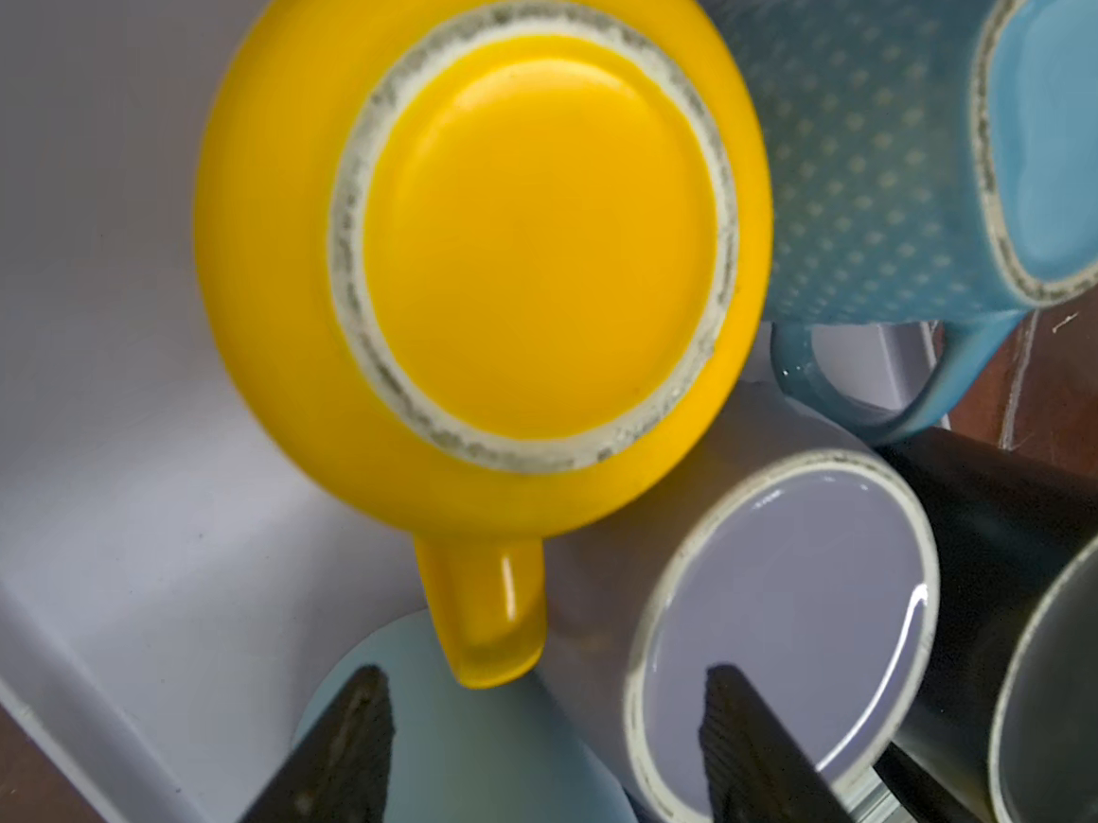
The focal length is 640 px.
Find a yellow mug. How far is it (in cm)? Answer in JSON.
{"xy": [485, 186], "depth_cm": 7.1}
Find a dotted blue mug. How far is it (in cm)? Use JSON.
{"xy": [964, 72], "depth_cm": 9.0}
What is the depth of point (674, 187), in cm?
7.9
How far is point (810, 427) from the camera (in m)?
0.125
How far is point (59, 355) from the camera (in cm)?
14.2
